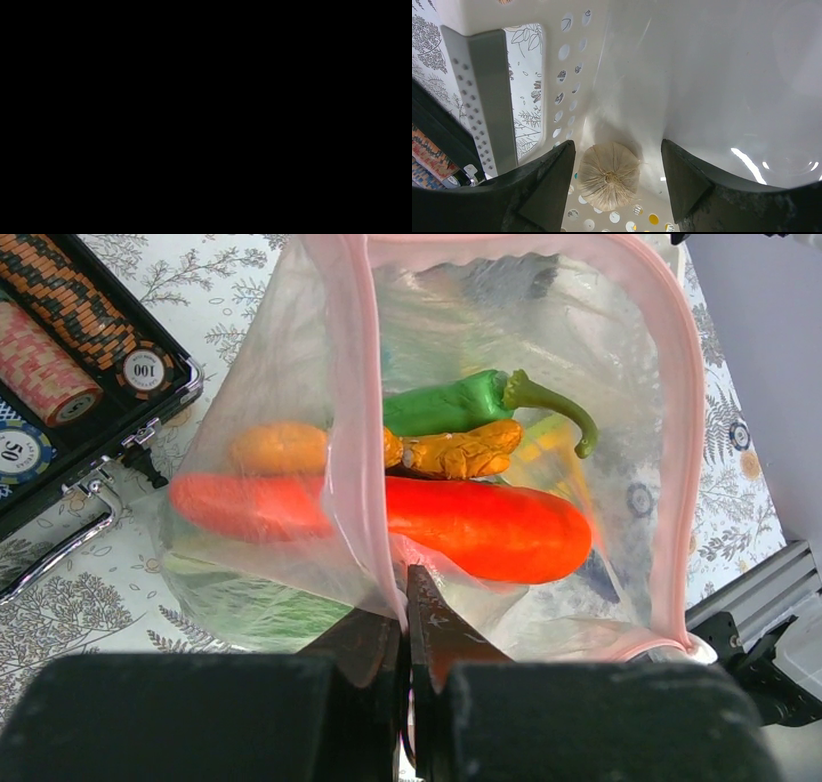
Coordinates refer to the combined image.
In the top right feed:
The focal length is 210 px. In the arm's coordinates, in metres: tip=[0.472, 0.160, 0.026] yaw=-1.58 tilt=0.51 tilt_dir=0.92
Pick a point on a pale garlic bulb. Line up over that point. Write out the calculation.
Pale garlic bulb: at (609, 176)
Spot straight below the gripper: (627, 130)
Offset right in the picture ≈ 0.000 m
Offset up in the picture ≈ -0.018 m
Picture right, in the arm's axes = (cos(yaw), sin(yaw)) = (cos(-1.58), sin(-1.58)) = (-0.009, -1.000)
Picture up, in the arm's axes = (-sin(yaw), cos(yaw)) = (1.000, -0.009)
Move = offset right × picture right + offset up × picture up = 0.000 × (-0.009, -1.000) + (-0.018) × (1.000, -0.009) = (-0.018, 0.000) m
Goal = tip + move = (0.472, 0.160) + (-0.018, 0.000) = (0.454, 0.160) m
Distance to move = √((-0.018)² + 0.000²) = 0.018 m
Lined up already (within 0.02 m)? 0.018 < 0.02, so yes
